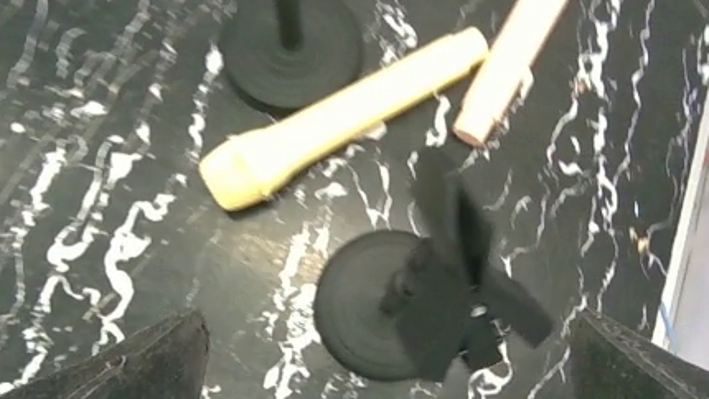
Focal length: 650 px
forward gap from fingertips along the gripper's pointing direction to the stand at (x=289, y=45) = 33.7 cm
sideways move to the stand at (x=289, y=45) = left: 7.5 cm
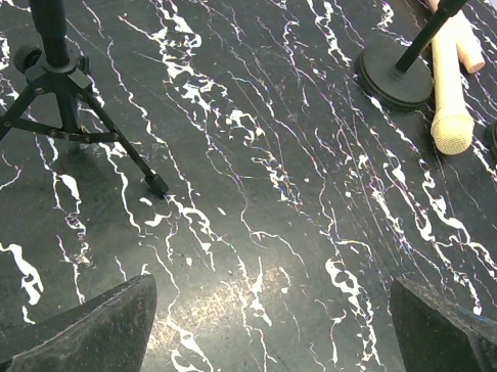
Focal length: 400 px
forward gap from fingertips along the gripper's pointing direction to the tripod stand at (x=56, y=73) = 18.1 cm
sideways move to the tripod stand = left: 15.2 cm
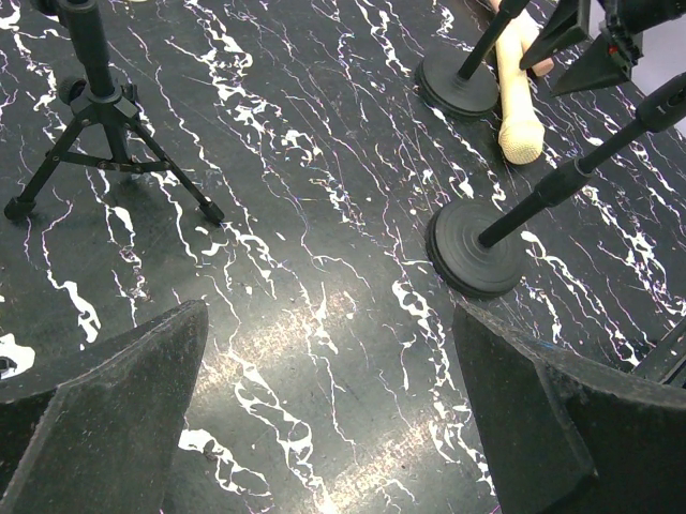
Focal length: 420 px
forward gap from fingertips along the gripper's pointing direction to the tripod stand at (x=103, y=102) = 17.9 cm
sideways move to the tripod stand at (x=103, y=102) = left: 15.5 cm
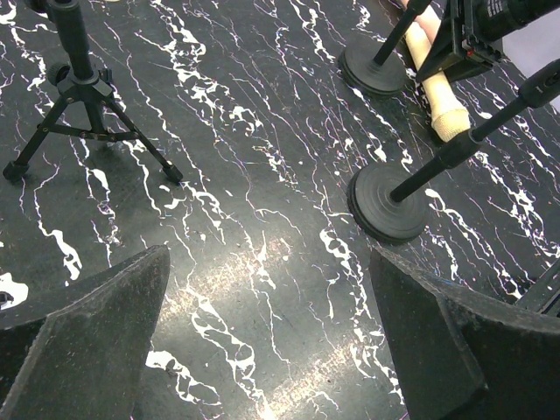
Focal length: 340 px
forward gap from fingertips along the gripper's pointing direction to the tripod stand at (x=80, y=83) = 17.9 cm
sideways move to the tripod stand at (x=80, y=83) = left: 15.7 cm
